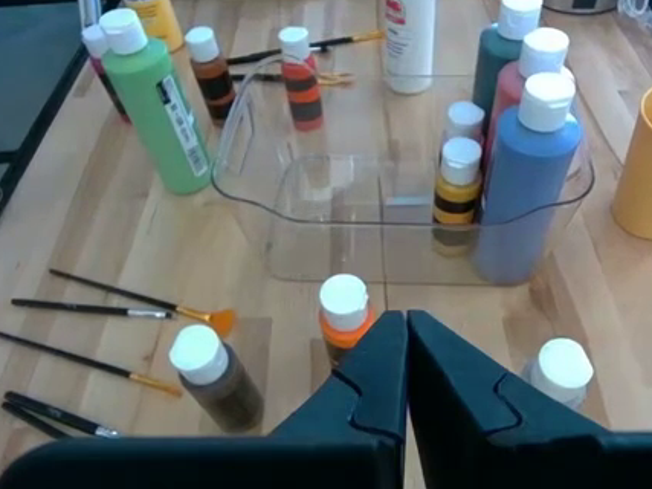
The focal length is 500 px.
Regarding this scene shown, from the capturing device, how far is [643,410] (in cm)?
30.9

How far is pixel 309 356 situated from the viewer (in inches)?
14.42

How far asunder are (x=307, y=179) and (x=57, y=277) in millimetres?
234

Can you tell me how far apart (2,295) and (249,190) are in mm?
231

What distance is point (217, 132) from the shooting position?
21.18 inches

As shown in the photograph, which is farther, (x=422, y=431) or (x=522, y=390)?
(x=422, y=431)

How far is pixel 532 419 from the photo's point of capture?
59 millimetres

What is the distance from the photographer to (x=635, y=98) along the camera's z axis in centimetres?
49.7

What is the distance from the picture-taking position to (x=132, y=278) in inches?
17.01

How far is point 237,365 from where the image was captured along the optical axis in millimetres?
295

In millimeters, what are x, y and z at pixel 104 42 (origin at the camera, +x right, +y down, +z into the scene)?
(-188, -173, 439)

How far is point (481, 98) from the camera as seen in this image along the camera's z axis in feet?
1.213

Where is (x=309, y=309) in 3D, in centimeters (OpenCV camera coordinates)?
(-1.2, 5.1, 39.1)

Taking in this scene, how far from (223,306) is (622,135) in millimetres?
412

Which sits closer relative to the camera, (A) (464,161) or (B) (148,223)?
(A) (464,161)

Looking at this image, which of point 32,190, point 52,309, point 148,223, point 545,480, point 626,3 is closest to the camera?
point 545,480

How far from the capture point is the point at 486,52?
0.343 m

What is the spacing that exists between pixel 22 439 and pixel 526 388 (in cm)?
39.0

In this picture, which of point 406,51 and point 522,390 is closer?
point 522,390

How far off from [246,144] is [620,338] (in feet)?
1.051

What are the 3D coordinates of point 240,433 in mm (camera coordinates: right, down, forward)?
(-56, 124, 329)

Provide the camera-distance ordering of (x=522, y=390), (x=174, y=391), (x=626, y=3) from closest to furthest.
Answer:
(x=522, y=390) < (x=174, y=391) < (x=626, y=3)

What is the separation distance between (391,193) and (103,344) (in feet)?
0.888
